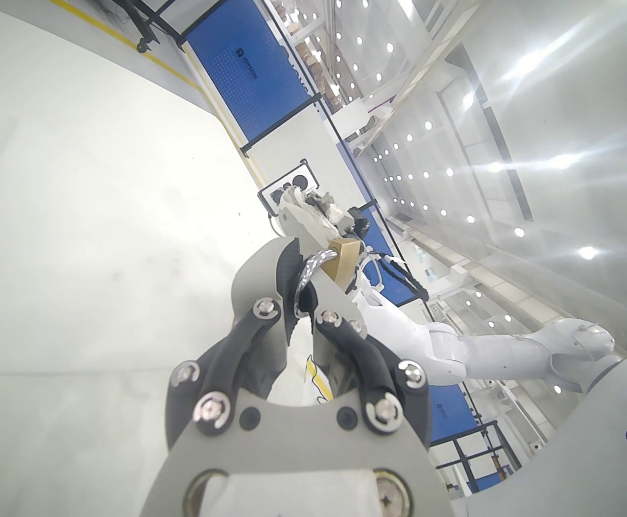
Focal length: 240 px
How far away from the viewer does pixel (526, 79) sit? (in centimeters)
301.2
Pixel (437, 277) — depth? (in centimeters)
624.7
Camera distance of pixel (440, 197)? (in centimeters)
600.3
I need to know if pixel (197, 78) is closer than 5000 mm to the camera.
yes
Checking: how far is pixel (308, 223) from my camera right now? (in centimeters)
15.3
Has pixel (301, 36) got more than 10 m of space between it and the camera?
no
